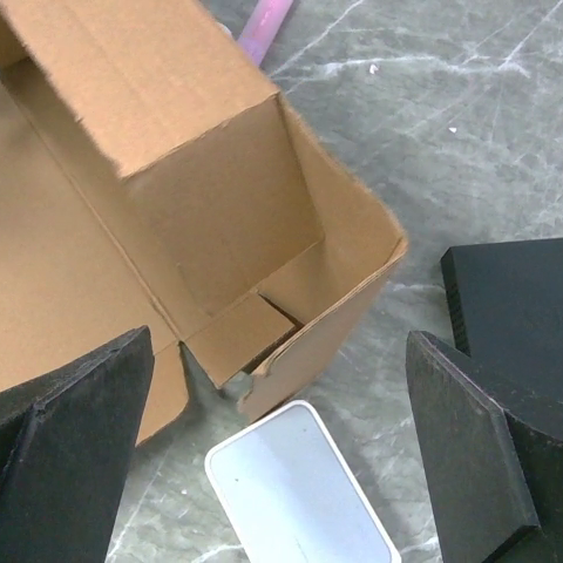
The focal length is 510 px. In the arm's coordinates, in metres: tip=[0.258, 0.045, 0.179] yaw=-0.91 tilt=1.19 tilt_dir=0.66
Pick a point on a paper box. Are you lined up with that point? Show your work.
Paper box: pixel (97, 194)
Spot straight below the gripper: (290, 396)
Error right in the image ≈ -0.134 m
Error up in the image ≈ 0.137 m
Image right, in the arm's axes = (cos(yaw), sin(yaw)) = (cos(-0.91), sin(-0.91)) = (0.614, -0.790)
Image up, in the arm's axes = (-sin(yaw), cos(yaw)) = (0.790, 0.614)
Move = error right · image right + error up · image up = -0.134 · (0.614, -0.790) + 0.137 · (0.790, 0.614) = (0.026, 0.190) m
Target = tip + move = (0.258, 0.045) + (0.026, 0.190) = (0.284, 0.235) m
Length of the move = √(0.026² + 0.190²) = 0.192 m
Lined up (within 0.02 m)? 0.192 ≥ 0.02, so no
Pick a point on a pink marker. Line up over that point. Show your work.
Pink marker: pixel (257, 29)
Spot straight below the gripper: (290, 396)
Error right in the image ≈ -0.027 m
Error up in the image ≈ 0.269 m
Image right, in the arm's axes = (cos(yaw), sin(yaw)) = (cos(-0.91), sin(-0.91)) = (0.614, -0.790)
Image up, in the arm's axes = (-sin(yaw), cos(yaw)) = (0.790, 0.614)
Move = error right · image right + error up · image up = -0.027 · (0.614, -0.790) + 0.269 · (0.790, 0.614) = (0.196, 0.186) m
Target = tip + move = (0.258, 0.045) + (0.196, 0.186) = (0.454, 0.231) m
Length of the move = √(0.196² + 0.186²) = 0.270 m
Lined up before the move (within 0.02 m)? 0.270 ≥ 0.02, so no
